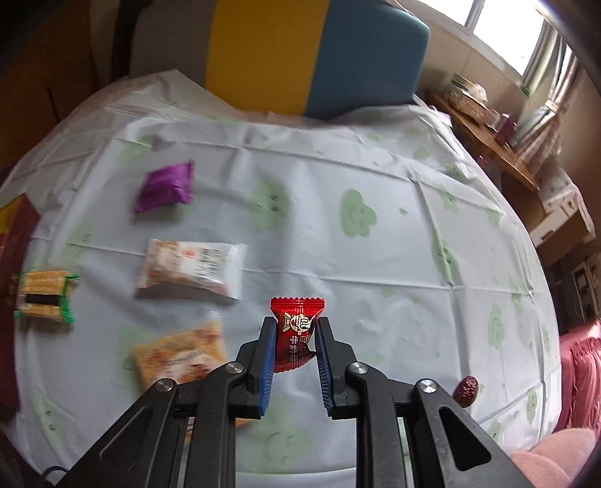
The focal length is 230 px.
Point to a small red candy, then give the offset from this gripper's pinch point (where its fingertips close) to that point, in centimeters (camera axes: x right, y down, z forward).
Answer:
(297, 330), offset (0.0, -0.1, -1.5)

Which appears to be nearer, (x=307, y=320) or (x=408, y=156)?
(x=307, y=320)

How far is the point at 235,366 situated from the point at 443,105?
1080 millimetres

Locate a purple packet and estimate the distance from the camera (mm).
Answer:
(165, 186), 193 mm

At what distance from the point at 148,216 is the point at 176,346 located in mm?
141

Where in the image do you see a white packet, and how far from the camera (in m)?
(194, 270), 0.172 m

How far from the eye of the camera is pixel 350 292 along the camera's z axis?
7.96 inches

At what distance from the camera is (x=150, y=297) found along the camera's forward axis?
6.53 inches

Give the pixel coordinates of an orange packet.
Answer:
[180, 355]

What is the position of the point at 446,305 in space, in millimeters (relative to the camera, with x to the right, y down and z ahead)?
(167, 47, 211)

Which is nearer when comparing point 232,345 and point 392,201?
point 232,345

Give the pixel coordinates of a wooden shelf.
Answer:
(491, 143)

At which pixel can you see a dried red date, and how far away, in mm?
(466, 390), 150 mm

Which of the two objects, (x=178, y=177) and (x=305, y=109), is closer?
(x=178, y=177)

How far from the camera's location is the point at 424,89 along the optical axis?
0.755 m

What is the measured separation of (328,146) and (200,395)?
1.079ft

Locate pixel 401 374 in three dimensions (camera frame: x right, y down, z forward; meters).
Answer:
(0.094, 0.098, 0.170)

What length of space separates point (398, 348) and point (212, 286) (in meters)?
0.168

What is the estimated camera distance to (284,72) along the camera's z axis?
22.89 inches

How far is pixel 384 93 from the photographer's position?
60.8 cm

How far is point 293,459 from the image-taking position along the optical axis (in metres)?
0.125

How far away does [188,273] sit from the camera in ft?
0.558

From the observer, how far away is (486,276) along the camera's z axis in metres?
0.243
